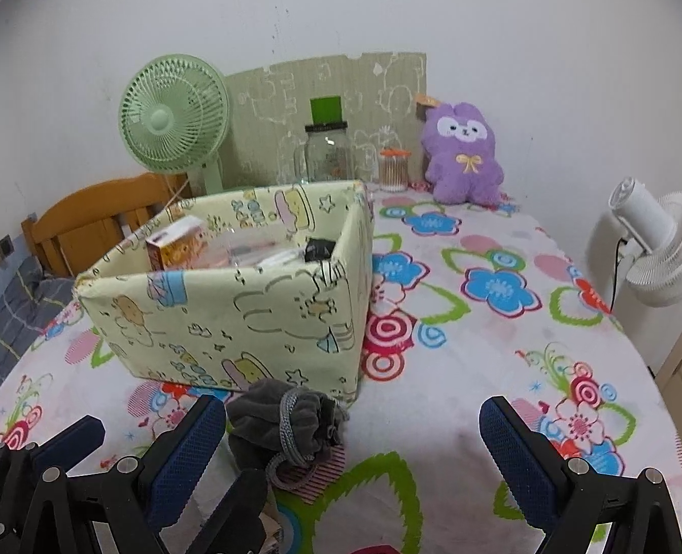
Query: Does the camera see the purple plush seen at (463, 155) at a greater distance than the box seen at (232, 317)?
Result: yes
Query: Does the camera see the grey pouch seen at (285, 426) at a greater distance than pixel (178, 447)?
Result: yes
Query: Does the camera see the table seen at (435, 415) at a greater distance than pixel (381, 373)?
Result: no
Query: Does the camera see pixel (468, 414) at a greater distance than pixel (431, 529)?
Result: yes
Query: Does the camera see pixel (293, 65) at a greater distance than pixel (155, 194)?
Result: no
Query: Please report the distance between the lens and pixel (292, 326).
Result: approx. 0.154 m
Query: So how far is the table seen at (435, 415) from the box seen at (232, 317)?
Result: approx. 0.130 m
